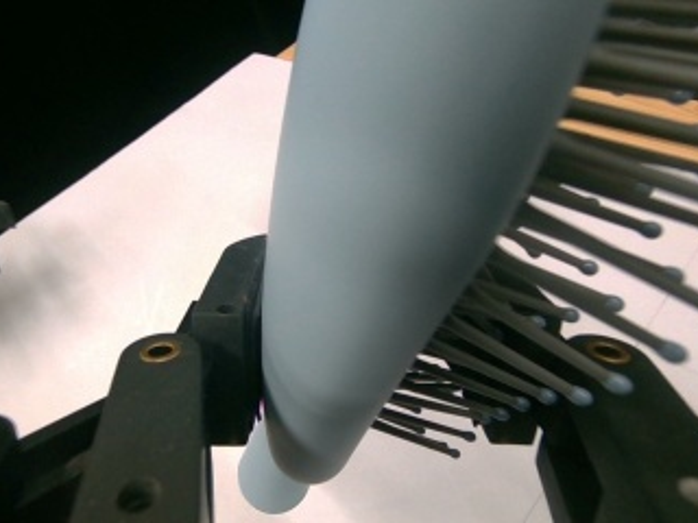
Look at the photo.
Estimate depth: the point at (105, 31). A rough figure will do.
=> ~38 in.
Checking: how far is the point at (184, 51) from the point at (81, 452)? A rough figure will do.
=> ~50 in.
Could you work out the distance between the point at (92, 295) and the point at (696, 277)? A rough figure will do.
=> ~17 in.
Checking: how far is the point at (696, 277) from my camera right now? A rough figure will do.
=> ~11 in.
Report the depth value at the point at (212, 90). A rough figure will do.
=> ~22 in.
What's the distance between the point at (62, 445) and the point at (212, 90)? A rough figure will do.
=> ~22 in.
